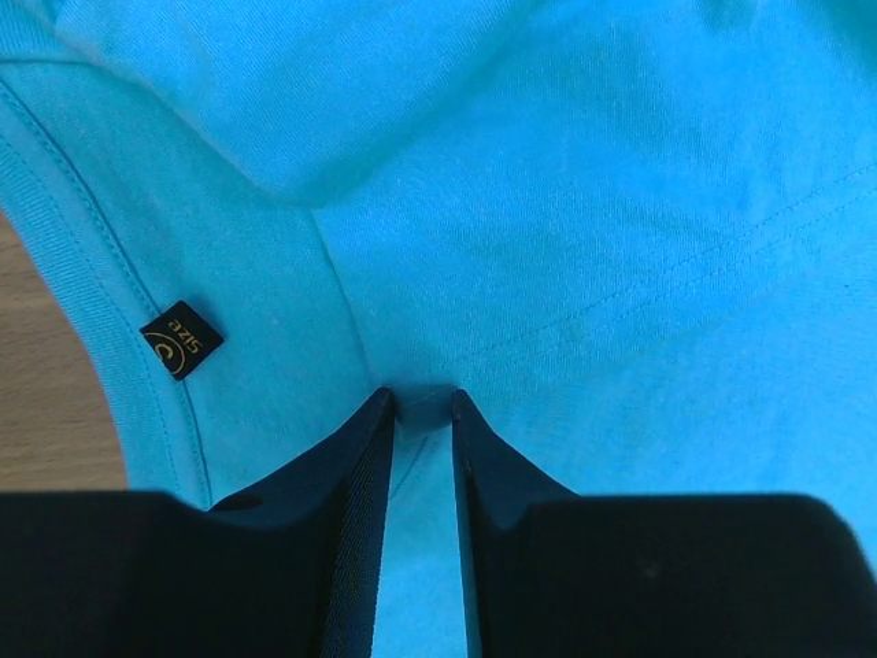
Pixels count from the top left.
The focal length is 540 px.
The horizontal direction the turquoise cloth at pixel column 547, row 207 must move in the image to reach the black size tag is left.
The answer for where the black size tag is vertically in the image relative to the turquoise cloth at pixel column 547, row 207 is down.
